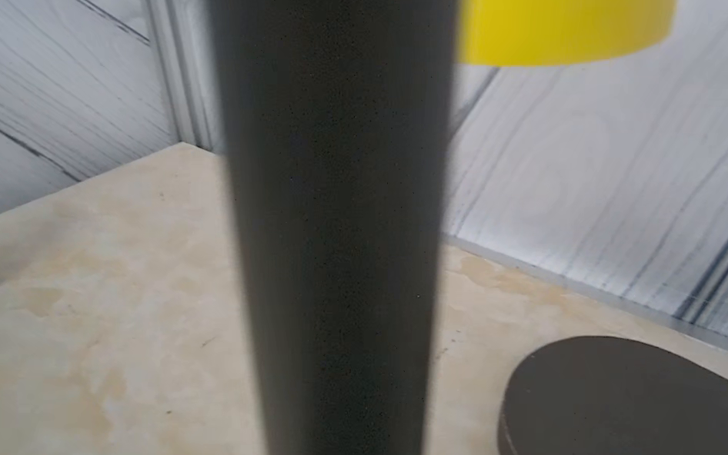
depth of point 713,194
12.3 inches.
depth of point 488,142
15.5 inches.
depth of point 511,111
14.8 inches.
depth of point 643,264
13.7 inches.
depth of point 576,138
13.9 inches.
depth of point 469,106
15.6 inches.
